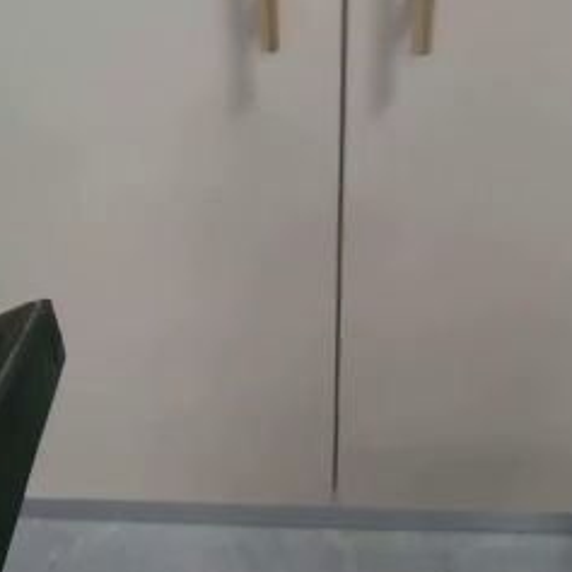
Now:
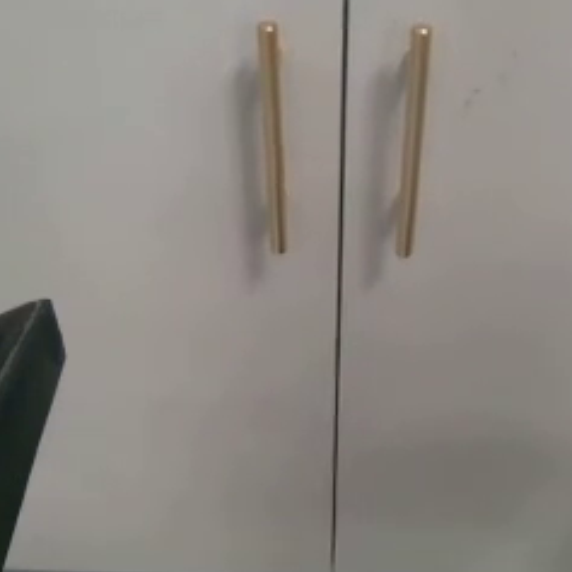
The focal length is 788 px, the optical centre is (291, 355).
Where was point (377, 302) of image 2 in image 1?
[387, 135]
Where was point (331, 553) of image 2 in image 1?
[333, 472]
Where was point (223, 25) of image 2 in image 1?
out of view
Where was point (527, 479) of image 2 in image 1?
[555, 372]
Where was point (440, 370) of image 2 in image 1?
[459, 228]
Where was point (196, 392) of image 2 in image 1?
[177, 261]
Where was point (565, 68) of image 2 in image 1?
out of view
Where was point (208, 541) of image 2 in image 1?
[195, 458]
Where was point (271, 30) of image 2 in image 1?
out of view
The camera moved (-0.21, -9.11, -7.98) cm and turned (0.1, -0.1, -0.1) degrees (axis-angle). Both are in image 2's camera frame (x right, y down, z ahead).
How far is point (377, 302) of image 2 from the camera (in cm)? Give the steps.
In image 1: (387, 135)
Lens distortion: small
Corrected for the turn = (387, 135) rotated by (-0.1, 0.1, 0.1) degrees = (389, 137)
Disparity in y = 137 − 302 = -165 px
Pixels from centre = 137 − 355 = -218 px
Depth = (focal length × move down − pixels from centre × move ahead) / disparity = (788 × (-9.11) − (-218) × (-7.98)) / (-165) = (-7178.68 − 1739.64) / (-165) = -8918.32 / (-165) = 54.1 cm
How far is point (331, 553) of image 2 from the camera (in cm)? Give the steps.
In image 1: (333, 472)
Lens distortion: small
Corrected for the turn = (333, 472) rotated by (-0.1, 0.1, 0.1) degrees = (334, 473)
Disparity in y = 473 − 553 = -80 px
Pixels from centre = 473 − 355 = 118 px
Depth = (focal length × move down − pixels from centre × move ahead) / disparity = (788 × (-9.11) − 118 × (-7.98)) / (-80) = (-7178.68 − (-941.64)) / (-80) = -6237.04 / (-80) = 78.0 cm
